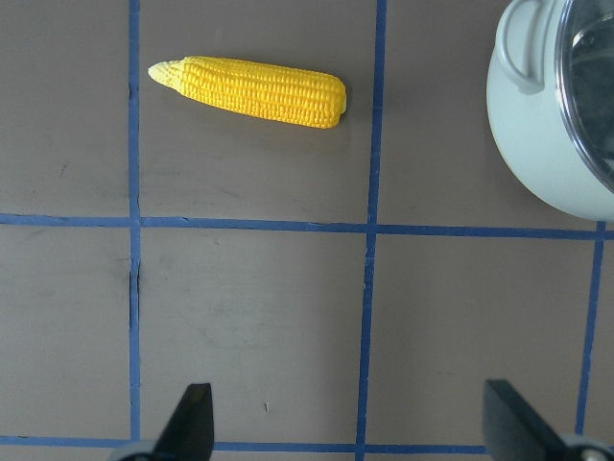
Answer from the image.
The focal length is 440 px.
Query: down or up in the image to bring the gripper closer to the corn?
Result: up
Query: To open up space between the gripper and the corn, which way should the gripper move sideways?
Result: right
Query: Moving forward 400 millimetres, would the gripper's fingertips stop short of the corn? Reply YES or NO.
Result: NO
Query: Imagine someone sliding the corn over to the pot at [551, 71]. Right or left, in the image?
Result: right
